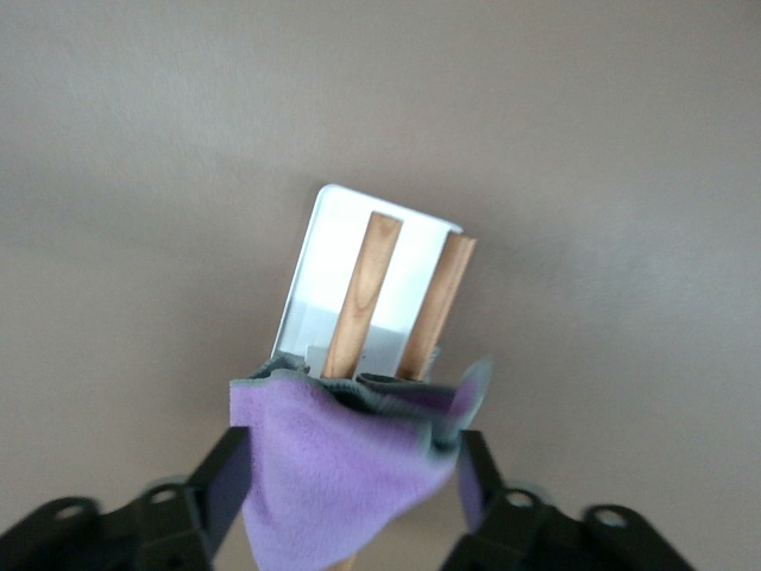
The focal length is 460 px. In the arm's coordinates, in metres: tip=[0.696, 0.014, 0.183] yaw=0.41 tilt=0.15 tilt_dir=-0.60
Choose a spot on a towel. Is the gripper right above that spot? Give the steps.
Towel: pixel (339, 477)
Going straight down, the gripper lands at: (353, 420)
Gap right in the picture ≈ -0.007 m
Gap up in the picture ≈ -0.029 m
Picture right, in the arm's axes = (cos(yaw), sin(yaw)) = (cos(0.41), sin(0.41)) = (0.917, 0.399)
Picture up, in the arm's axes = (-sin(yaw), cos(yaw)) = (-0.399, 0.917)
Move = gap right × picture right + gap up × picture up = -0.007 × (0.917, 0.399) + (-0.029) × (-0.399, 0.917) = (0.005, -0.029) m
Goal = tip + move = (0.696, 0.014) + (0.005, -0.029) = (0.701, -0.015) m
Distance to move = √(0.005² + (-0.029)²) = 0.029 m
Lined up (within 0.02 m)? 0.029 ≥ 0.02, so no
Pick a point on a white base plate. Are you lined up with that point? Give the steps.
White base plate: pixel (322, 255)
Going straight down, the gripper lands at: (353, 420)
Gap right in the picture ≈ -0.018 m
Gap up in the picture ≈ 0.051 m
Picture right, in the arm's axes = (cos(yaw), sin(yaw)) = (cos(0.41), sin(0.41)) = (0.917, 0.399)
Picture up, in the arm's axes = (-sin(yaw), cos(yaw)) = (-0.399, 0.917)
Move = gap right × picture right + gap up × picture up = -0.018 × (0.917, 0.399) + 0.051 × (-0.399, 0.917) = (-0.037, 0.040) m
Goal = tip + move = (0.696, 0.014) + (-0.037, 0.040) = (0.659, 0.054) m
Distance to move = √((-0.037)² + 0.040²) = 0.054 m
Lined up (within 0.02 m)? 0.054 ≥ 0.02, so no
